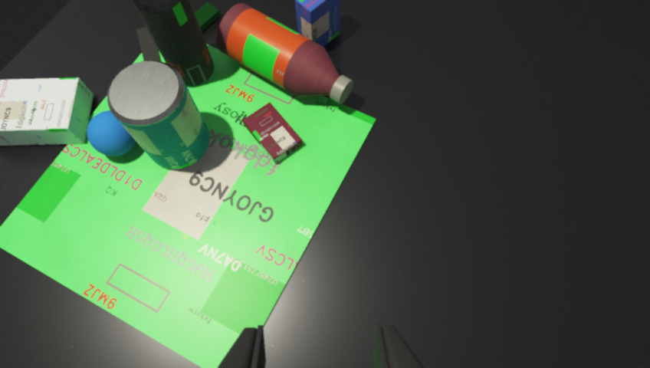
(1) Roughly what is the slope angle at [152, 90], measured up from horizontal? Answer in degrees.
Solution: 0
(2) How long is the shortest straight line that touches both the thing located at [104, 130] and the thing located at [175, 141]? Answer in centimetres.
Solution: 0.5
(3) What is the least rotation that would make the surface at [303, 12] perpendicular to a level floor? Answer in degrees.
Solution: 0
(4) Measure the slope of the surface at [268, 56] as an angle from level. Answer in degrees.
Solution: 44
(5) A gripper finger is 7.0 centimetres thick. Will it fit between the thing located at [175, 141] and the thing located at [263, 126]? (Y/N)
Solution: N
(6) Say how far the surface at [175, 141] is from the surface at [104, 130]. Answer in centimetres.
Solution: 8.6
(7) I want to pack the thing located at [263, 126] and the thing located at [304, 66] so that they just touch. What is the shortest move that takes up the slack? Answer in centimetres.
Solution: 2.2
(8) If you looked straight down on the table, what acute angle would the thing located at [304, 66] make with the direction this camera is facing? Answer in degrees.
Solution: 55
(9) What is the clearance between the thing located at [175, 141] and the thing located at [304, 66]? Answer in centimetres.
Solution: 8.0
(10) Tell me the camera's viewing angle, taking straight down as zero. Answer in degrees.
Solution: 22
